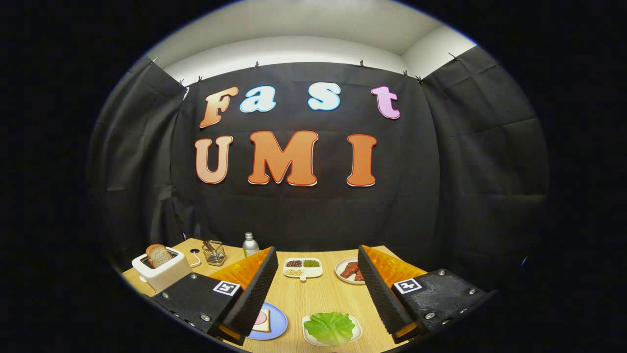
measured depth of the surface at (404, 152) (centimeters): 82
range to the surface at (229, 172) (centimeters): 81
nearer of the surface at (334, 223) and the surface at (282, 254): surface at (282, 254)
closest to lens, the surface at (208, 253) or the surface at (288, 105): surface at (208, 253)
direct distance the surface at (326, 256)–the surface at (229, 172) (centimeters): 73
